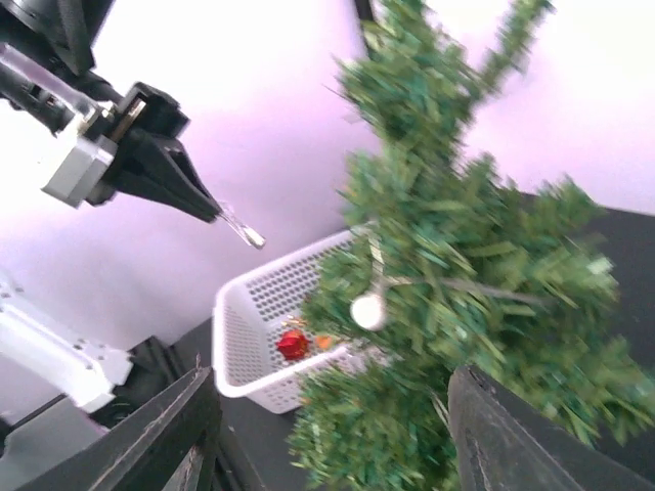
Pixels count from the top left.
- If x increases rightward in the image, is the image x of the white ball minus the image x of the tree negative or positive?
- Negative.
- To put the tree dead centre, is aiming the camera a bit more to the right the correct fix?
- Yes.
